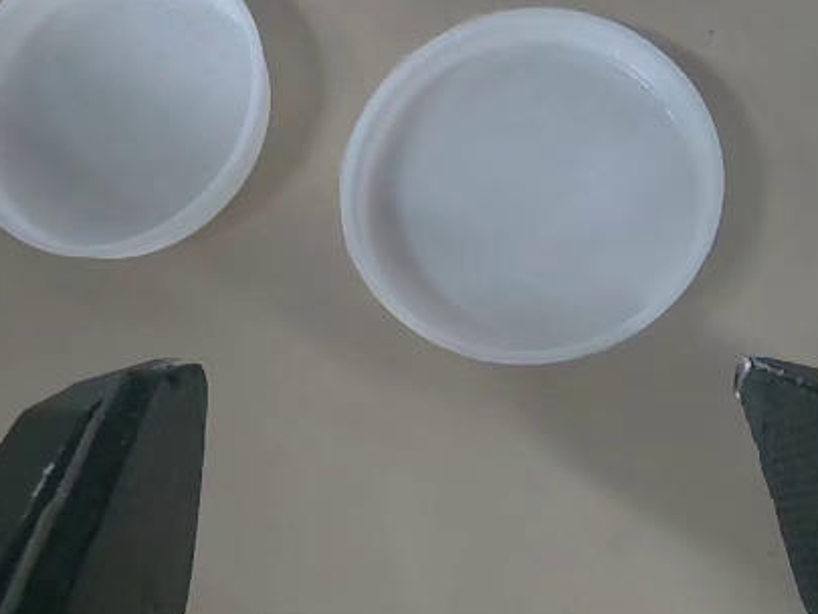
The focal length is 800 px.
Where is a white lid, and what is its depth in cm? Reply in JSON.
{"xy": [532, 168], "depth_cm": 14.2}
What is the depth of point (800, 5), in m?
0.144
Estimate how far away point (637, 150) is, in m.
0.140
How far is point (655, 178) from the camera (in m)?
0.138
